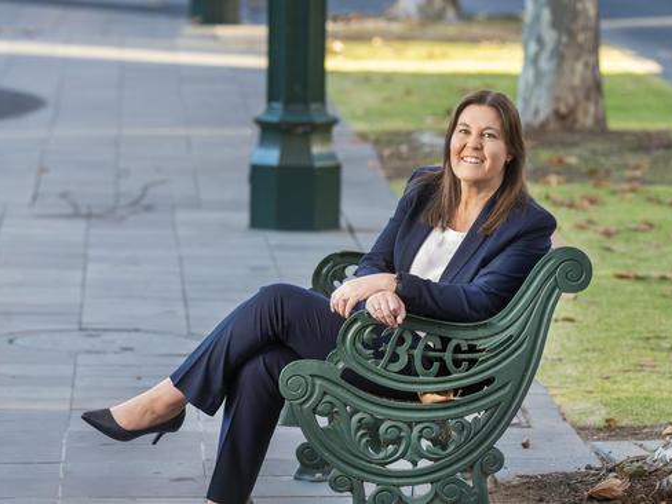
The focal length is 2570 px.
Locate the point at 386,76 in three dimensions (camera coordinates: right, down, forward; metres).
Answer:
(0.59, -2.06, 30.25)

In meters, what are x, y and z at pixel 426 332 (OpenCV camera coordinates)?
(0.26, 0.23, 7.42)

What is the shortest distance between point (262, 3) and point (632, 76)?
19990 mm

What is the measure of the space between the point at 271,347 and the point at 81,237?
791 cm

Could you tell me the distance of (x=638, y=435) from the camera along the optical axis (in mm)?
9492

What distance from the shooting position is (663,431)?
947 cm

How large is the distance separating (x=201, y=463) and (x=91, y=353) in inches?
102

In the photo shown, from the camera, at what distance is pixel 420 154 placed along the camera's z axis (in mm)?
21080

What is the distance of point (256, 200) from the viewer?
16.2 meters

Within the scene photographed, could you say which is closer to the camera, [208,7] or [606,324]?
[606,324]

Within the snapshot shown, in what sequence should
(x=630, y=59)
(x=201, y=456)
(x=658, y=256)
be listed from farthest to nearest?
(x=630, y=59) → (x=658, y=256) → (x=201, y=456)

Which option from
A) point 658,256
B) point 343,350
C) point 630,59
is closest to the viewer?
point 343,350

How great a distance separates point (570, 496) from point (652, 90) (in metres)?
20.5

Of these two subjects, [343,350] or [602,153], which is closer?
[343,350]

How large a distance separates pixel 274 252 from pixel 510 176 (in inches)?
282

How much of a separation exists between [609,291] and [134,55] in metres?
19.8

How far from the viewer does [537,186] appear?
1918 centimetres

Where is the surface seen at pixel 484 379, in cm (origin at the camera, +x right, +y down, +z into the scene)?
(42, 36, 736)

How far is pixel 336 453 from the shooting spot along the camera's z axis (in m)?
7.27

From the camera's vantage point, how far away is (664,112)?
2568 cm

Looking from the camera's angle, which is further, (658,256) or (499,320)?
(658,256)

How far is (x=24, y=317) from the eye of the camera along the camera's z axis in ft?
40.6

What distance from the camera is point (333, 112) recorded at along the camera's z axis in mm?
25335
